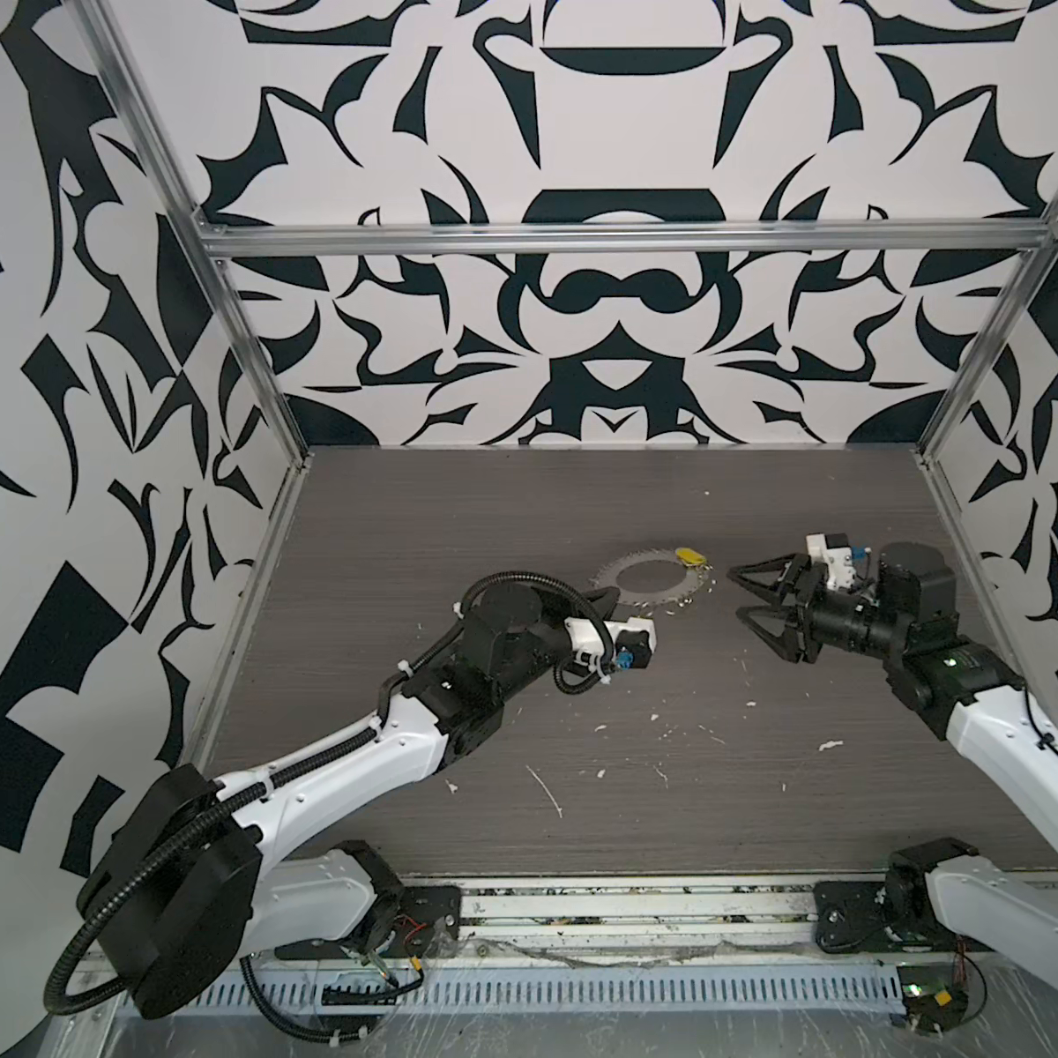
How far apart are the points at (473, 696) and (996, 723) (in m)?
0.440
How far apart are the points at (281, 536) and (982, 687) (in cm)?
105.8
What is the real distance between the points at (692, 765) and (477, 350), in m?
0.719
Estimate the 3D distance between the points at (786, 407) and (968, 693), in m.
0.744
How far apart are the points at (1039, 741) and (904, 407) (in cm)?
82.1
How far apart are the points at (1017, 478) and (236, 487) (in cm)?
123.1
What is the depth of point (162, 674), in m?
0.898
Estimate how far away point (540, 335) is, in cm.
109.6
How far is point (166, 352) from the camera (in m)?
0.900
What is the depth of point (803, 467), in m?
1.248
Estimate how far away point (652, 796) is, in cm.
85.2
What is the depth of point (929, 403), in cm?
120.0
